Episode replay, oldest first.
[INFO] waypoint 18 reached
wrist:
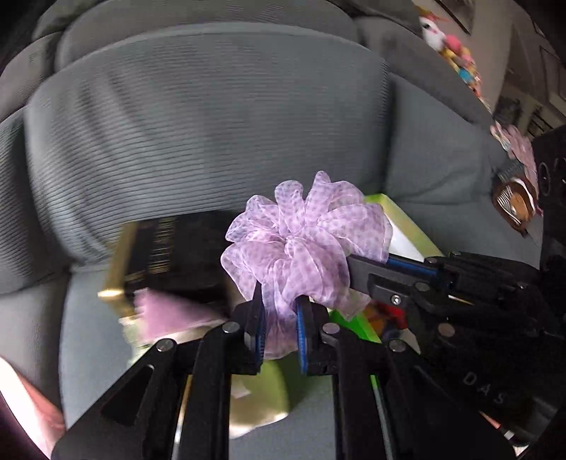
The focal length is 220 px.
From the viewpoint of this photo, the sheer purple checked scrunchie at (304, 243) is 11.5cm away.
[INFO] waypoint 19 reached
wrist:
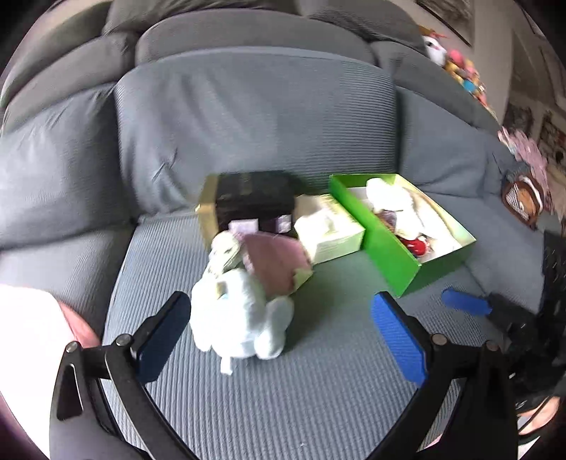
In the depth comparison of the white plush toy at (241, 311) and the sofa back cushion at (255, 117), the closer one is the white plush toy.
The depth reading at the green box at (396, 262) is 28.2cm.
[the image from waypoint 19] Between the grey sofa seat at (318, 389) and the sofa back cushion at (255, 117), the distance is 42.9cm.
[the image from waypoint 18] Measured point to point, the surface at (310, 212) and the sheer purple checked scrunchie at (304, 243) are 2.6cm apart.
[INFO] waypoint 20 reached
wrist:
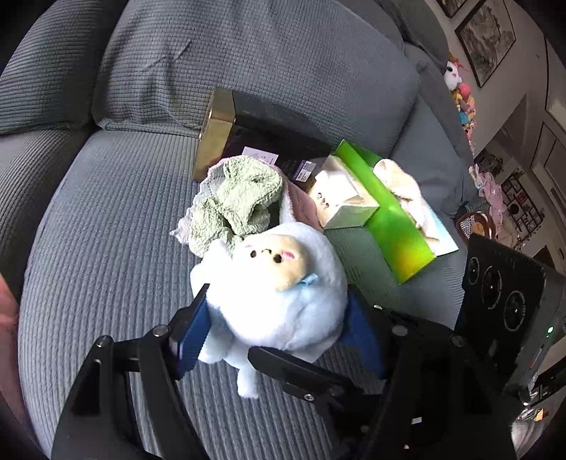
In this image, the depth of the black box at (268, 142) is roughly 21.8cm.
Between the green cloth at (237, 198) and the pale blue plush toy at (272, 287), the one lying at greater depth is the green cloth.
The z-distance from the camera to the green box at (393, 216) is 29.4cm.
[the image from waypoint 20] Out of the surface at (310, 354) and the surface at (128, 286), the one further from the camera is the surface at (128, 286).
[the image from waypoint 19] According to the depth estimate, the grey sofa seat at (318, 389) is 18.7cm from the camera.
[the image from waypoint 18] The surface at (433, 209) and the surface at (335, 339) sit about 66.0cm from each other.
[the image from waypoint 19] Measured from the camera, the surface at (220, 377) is 19.4cm away.
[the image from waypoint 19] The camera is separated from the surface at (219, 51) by 31.5cm.
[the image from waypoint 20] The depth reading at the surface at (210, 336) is 10.1cm.
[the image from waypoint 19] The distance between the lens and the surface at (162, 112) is 31.7cm.
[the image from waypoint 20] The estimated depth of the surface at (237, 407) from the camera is 11.3cm.
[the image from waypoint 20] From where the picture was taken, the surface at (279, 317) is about 8.6cm away.
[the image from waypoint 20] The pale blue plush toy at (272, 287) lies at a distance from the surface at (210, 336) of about 5.0cm.
